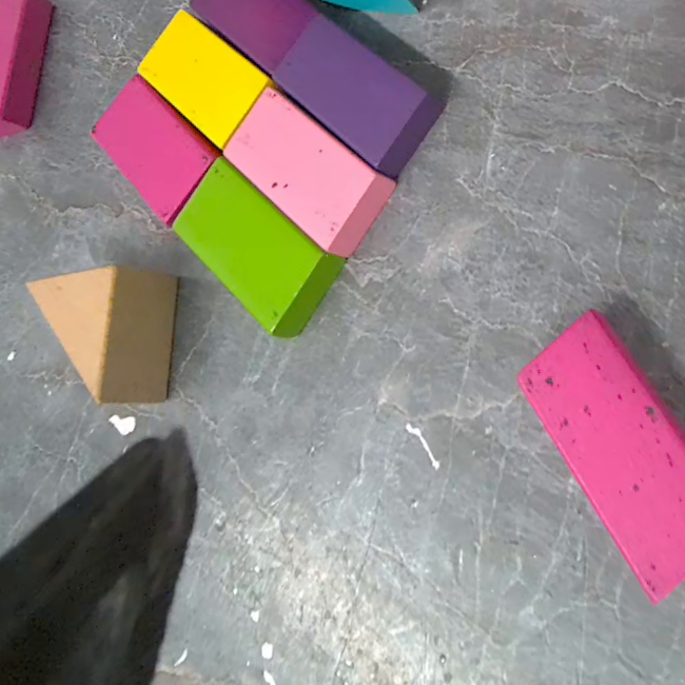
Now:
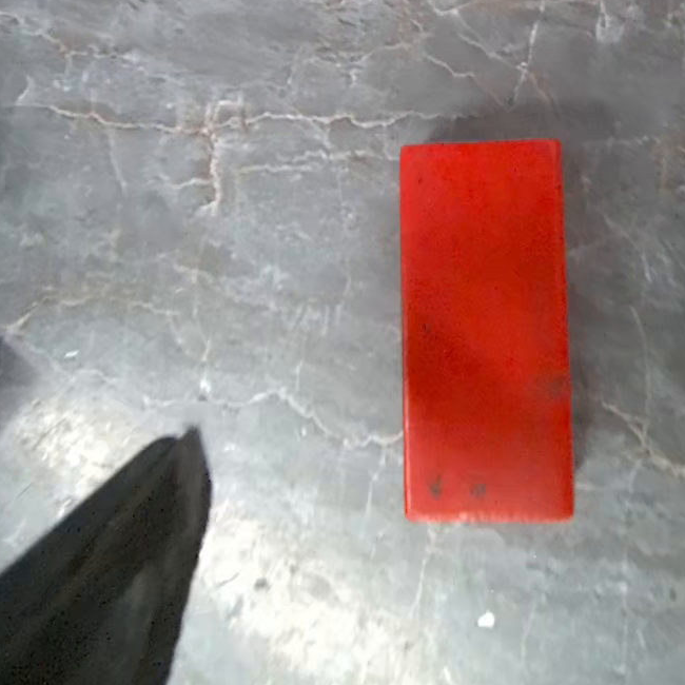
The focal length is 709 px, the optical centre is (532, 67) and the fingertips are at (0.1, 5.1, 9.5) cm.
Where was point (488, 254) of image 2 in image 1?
out of view
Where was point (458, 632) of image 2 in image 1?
out of view
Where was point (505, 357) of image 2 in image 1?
out of view
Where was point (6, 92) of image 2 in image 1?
out of view
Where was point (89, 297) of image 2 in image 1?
[502, 47]
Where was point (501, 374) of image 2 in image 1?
out of view
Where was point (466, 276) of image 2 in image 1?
out of view
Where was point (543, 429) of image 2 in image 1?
out of view
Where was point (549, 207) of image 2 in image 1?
out of view
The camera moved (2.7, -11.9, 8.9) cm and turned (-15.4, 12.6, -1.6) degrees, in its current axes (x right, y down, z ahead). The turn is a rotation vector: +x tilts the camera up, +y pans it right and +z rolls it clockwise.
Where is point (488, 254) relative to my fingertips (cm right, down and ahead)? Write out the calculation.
In image 1: out of view, so can't triangulate
Depth by eye ≈ 12.6 cm
Right of the camera ≈ -0.8 cm
Down from the camera ≈ 3.1 cm
Offset = (right, down, depth) - fingertips = (-0.8, 3.1, 12.6) - (0.1, 5.1, 9.5) = (-0.9, -2.0, 3.1) cm
If I closed now, would that point be between the fingertips? no
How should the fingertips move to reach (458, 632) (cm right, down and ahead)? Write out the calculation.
In image 1: out of view, so can't triangulate
Depth by eye ≈ 13.3 cm
Right of the camera ≈ -1.4 cm
Down from the camera ≈ 9.9 cm
Offset = (right, down, depth) - fingertips = (-1.4, 9.9, 13.3) - (0.1, 5.1, 9.5) = (-1.5, 4.8, 3.8) cm
If I closed now, would that point be between the fingertips? no
